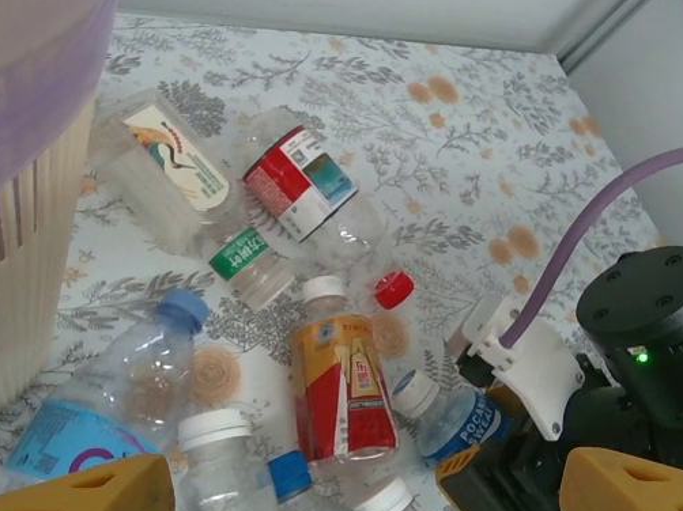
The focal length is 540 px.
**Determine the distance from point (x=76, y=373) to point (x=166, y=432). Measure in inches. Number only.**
2.5

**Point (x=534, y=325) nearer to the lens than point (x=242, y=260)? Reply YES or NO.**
YES

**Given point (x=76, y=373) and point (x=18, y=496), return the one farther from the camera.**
point (x=76, y=373)

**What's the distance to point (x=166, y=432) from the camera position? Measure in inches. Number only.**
12.9

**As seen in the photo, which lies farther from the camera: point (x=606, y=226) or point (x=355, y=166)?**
point (x=606, y=226)

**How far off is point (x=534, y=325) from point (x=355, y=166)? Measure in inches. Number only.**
10.4

